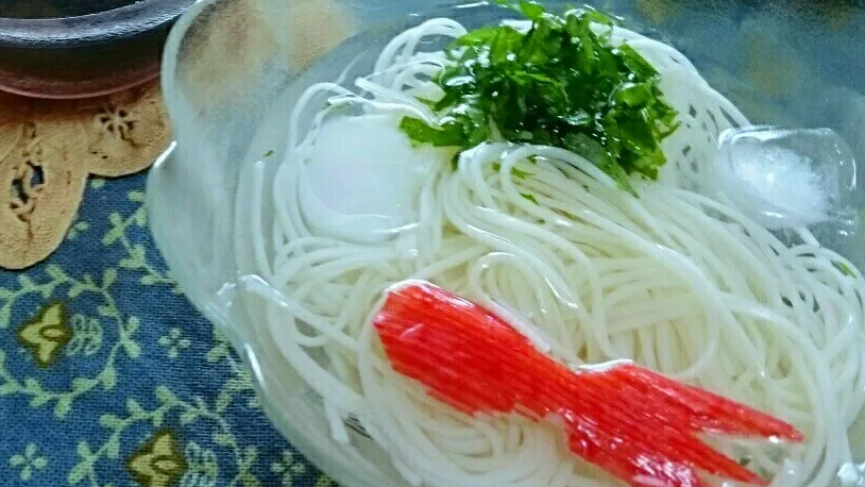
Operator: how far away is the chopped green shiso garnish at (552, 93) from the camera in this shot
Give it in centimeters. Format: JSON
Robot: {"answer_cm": 29.1}
